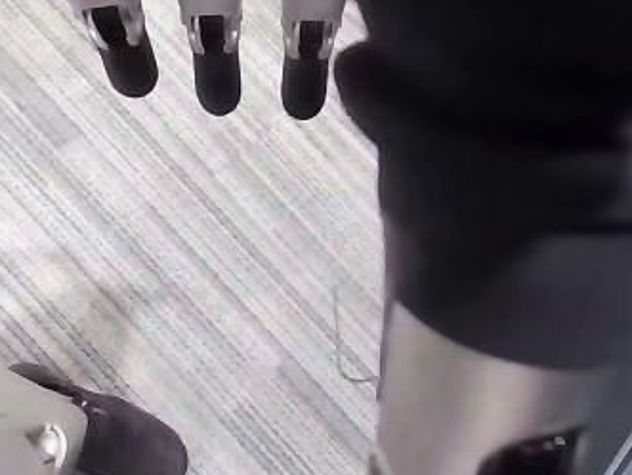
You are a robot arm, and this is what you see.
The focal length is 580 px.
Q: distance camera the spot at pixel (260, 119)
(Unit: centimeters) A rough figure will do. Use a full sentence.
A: Judging by eye, the spot at pixel (260, 119) is 66cm from the camera.
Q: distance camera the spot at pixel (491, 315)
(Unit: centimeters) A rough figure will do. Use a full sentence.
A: Judging by eye, the spot at pixel (491, 315) is 8cm from the camera.
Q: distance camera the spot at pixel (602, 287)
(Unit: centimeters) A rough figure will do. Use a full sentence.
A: Judging by eye, the spot at pixel (602, 287) is 8cm from the camera.
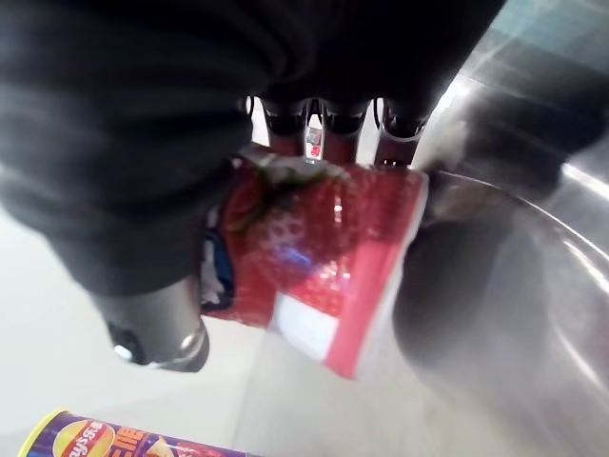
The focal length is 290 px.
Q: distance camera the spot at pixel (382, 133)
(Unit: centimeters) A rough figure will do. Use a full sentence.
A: Judging by eye, the spot at pixel (382, 133) is 13cm from the camera.
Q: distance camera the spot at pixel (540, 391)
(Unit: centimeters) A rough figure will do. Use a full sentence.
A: Judging by eye, the spot at pixel (540, 391) is 16cm from the camera.
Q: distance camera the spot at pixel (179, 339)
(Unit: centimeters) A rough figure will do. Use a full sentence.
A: Judging by eye, the spot at pixel (179, 339) is 8cm from the camera.
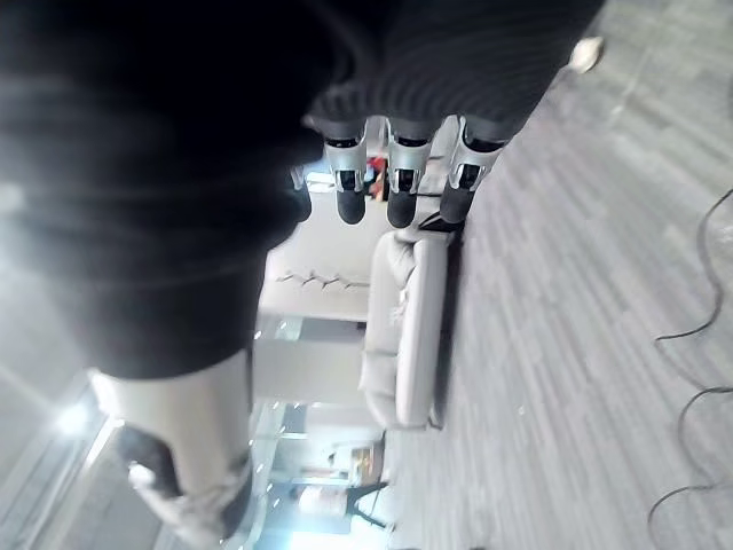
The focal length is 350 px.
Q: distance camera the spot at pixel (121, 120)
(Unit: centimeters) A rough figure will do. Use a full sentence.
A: Judging by eye, the spot at pixel (121, 120) is 5cm from the camera.
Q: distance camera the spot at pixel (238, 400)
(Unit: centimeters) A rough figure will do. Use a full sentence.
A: Judging by eye, the spot at pixel (238, 400) is 12cm from the camera.
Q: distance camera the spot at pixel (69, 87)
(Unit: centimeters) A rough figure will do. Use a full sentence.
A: Judging by eye, the spot at pixel (69, 87) is 4cm from the camera.
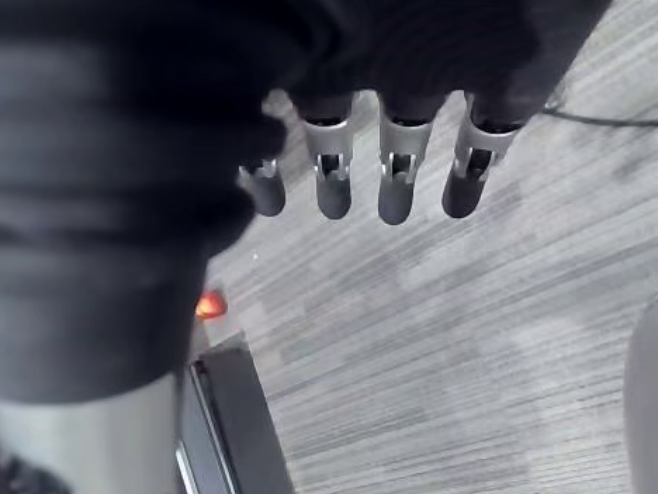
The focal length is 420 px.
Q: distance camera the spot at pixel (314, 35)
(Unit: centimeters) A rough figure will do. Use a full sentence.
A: Judging by eye, the spot at pixel (314, 35) is 7cm from the camera.
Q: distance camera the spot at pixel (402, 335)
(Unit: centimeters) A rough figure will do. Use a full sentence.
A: Judging by eye, the spot at pixel (402, 335) is 68cm from the camera.
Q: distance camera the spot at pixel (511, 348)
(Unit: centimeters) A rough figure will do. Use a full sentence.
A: Judging by eye, the spot at pixel (511, 348) is 59cm from the camera.
